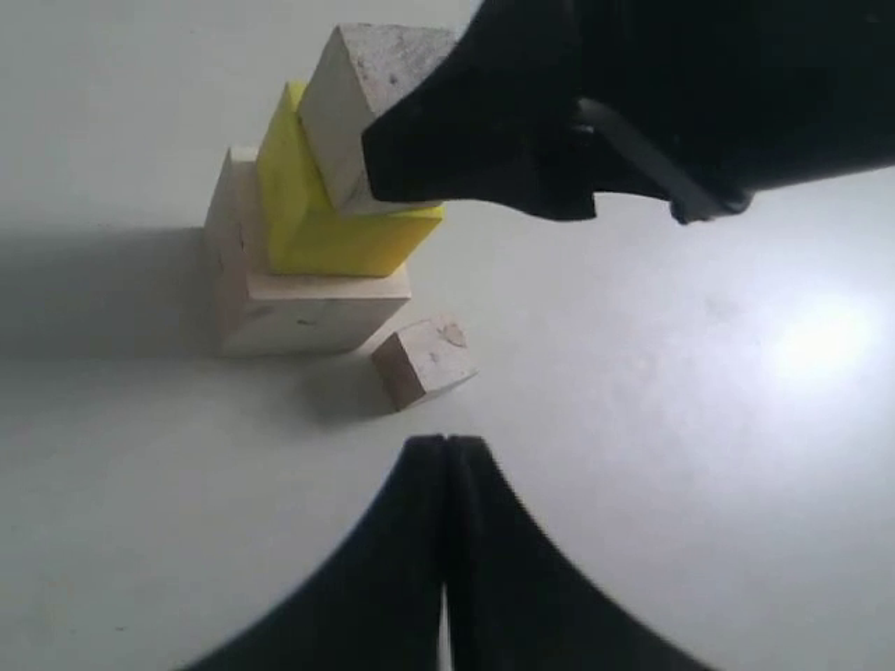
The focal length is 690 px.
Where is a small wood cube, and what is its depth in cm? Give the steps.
Location: (424, 359)
Edges: (382, 380), (464, 341)
Span in pixels = √((464 − 382)² + (380 − 341)²) = 91 px
Physical span ≈ 5.3 cm
Distance = focal length × physical span / span in pixels = 690 × 5.3 / 91 = 40.2 cm
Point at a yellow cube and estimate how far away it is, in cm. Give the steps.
Location: (312, 241)
Edges: (258, 151), (393, 272)
Span in pixels = √((393 − 258)² + (272 − 151)²) = 181 px
Physical span ≈ 8.3 cm
Distance = focal length × physical span / span in pixels = 690 × 8.3 / 181 = 31.6 cm
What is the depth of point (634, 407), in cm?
48.3
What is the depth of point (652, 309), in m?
0.531
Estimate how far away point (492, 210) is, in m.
0.499
